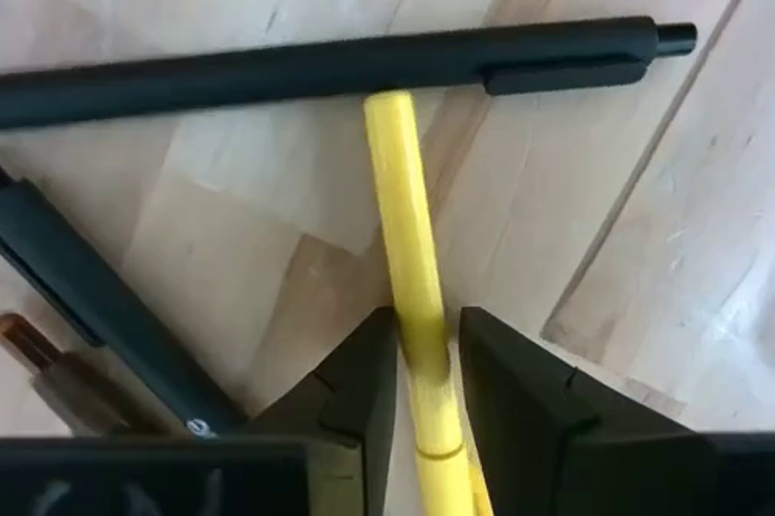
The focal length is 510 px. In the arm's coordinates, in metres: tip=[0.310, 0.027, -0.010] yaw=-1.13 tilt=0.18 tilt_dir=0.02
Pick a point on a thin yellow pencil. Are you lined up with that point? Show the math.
Thin yellow pencil: pixel (413, 267)
Spot straight below the gripper: (439, 335)
Gap right in the image ≈ -0.008 m
Gap up in the image ≈ 0.017 m
Image right, in the arm's axes = (cos(yaw), sin(yaw)) = (cos(-1.13), sin(-1.13)) = (0.427, -0.904)
Image up, in the arm's axes = (-sin(yaw), cos(yaw)) = (0.904, 0.427)
Move = gap right · image right + gap up · image up = -0.008 · (0.427, -0.904) + 0.017 · (0.904, 0.427) = (0.012, 0.014) m
Goal = tip + move = (0.310, 0.027) + (0.012, 0.014) = (0.322, 0.041) m
Distance to move = √(0.012² + 0.014²) = 0.018 m
Lined up (within 0.02 m)? 0.018 < 0.02, so yes
